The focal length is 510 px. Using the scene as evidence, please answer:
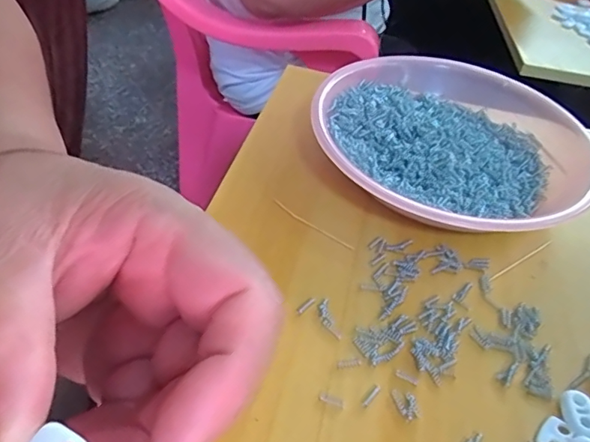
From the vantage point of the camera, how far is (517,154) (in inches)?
13.84

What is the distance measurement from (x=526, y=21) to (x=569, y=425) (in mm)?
564

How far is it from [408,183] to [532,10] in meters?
0.485

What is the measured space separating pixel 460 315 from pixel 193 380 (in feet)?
0.635

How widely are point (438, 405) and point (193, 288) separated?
15.6cm

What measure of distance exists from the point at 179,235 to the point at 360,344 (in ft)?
0.485

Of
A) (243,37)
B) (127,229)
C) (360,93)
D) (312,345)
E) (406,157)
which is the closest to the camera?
(127,229)

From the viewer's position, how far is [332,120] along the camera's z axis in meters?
0.335

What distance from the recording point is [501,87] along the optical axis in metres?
0.392

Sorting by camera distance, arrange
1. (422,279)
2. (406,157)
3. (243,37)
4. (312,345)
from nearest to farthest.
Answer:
1. (312,345)
2. (422,279)
3. (406,157)
4. (243,37)

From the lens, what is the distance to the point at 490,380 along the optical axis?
23.7cm

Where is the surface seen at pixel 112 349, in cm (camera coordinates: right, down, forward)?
(-4.9, 3.5, 14.0)

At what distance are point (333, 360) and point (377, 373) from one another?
22 millimetres

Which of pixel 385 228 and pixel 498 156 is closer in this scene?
pixel 385 228

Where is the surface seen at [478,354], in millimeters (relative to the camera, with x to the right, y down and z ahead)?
(92, 67, 248)

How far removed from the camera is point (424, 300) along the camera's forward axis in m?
0.265

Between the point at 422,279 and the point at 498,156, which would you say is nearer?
the point at 422,279

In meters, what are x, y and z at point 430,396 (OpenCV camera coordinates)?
(0.062, 0.081, 0.229)

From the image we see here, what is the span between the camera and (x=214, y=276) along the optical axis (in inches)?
4.58

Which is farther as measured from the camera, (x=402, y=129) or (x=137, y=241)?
(x=402, y=129)

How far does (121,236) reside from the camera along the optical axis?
4.88 inches

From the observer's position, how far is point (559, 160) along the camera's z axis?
1.213 feet

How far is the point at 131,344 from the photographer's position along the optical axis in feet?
0.453
